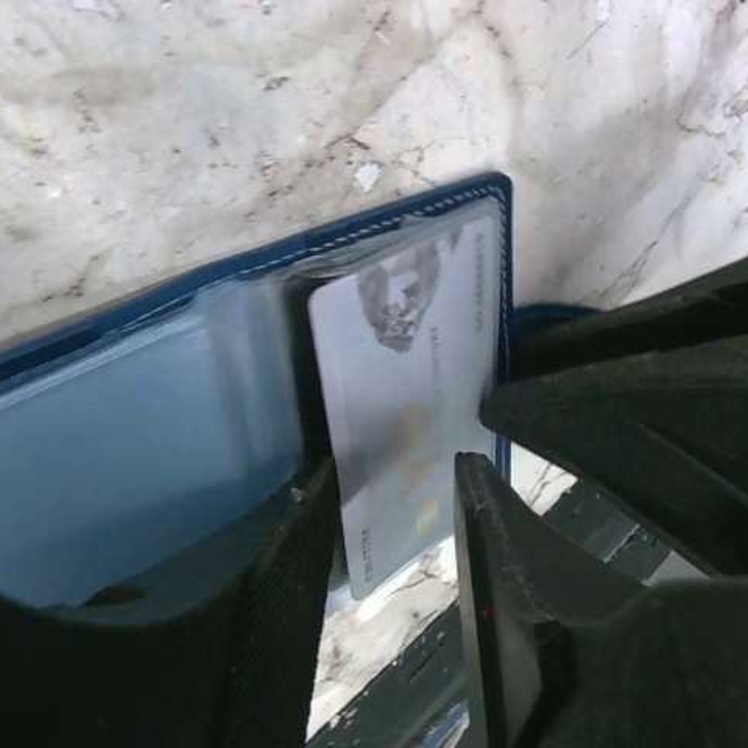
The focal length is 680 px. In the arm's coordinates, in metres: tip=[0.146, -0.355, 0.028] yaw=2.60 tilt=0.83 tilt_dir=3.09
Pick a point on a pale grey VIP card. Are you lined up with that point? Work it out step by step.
Pale grey VIP card: at (405, 315)
Where the gripper would land if lowered vertically: (371, 450)
Error right in the image ≈ 0.012 m
Error up in the image ≈ 0.031 m
Image right, in the arm's axes = (cos(yaw), sin(yaw)) = (cos(2.60), sin(2.60)) = (-0.857, 0.516)
Image up, in the arm's axes = (-sin(yaw), cos(yaw)) = (-0.516, -0.857)
Move = error right × image right + error up × image up = 0.012 × (-0.857, 0.516) + 0.031 × (-0.516, -0.857) = (-0.026, -0.020) m
Goal = tip + move = (0.146, -0.355) + (-0.026, -0.020) = (0.120, -0.375) m
Length of the move = √((-0.026)² + (-0.020)²) = 0.033 m
Lined up (within 0.02 m)? 0.033 ≥ 0.02, so no
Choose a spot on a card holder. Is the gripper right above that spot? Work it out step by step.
Card holder: at (39, 471)
Where the gripper would land if lowered vertically: (371, 450)
Error right in the image ≈ -0.062 m
Error up in the image ≈ 0.023 m (as if seen from straight overhead; perspective puts the point's pixel below the landing spot)
Image right, in the arm's axes = (cos(yaw), sin(yaw)) = (cos(2.60), sin(2.60)) = (-0.857, 0.516)
Image up, in the arm's axes = (-sin(yaw), cos(yaw)) = (-0.516, -0.857)
Move = error right × image right + error up × image up = -0.062 × (-0.857, 0.516) + 0.023 × (-0.516, -0.857) = (0.041, -0.052) m
Goal = tip + move = (0.146, -0.355) + (0.041, -0.052) = (0.187, -0.407) m
Length of the move = √(0.041² + (-0.052)²) = 0.066 m
Lined up (within 0.02 m)? 0.066 ≥ 0.02, so no
